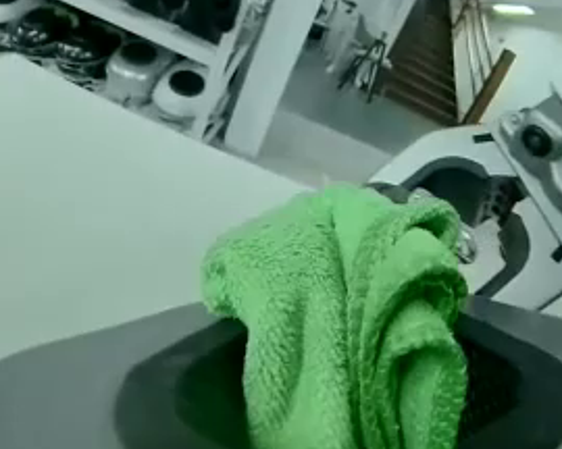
- farthest of the spot at (x=554, y=208) and the spot at (x=190, y=73): spot at (x=190, y=73)
- d(the spot at (x=180, y=59), the spot at (x=556, y=134)) (meters): 1.800
- the spot at (x=44, y=125) to the spot at (x=232, y=34) straight line (meters): 1.032
- the spot at (x=44, y=125) camera depth (meters): 0.280
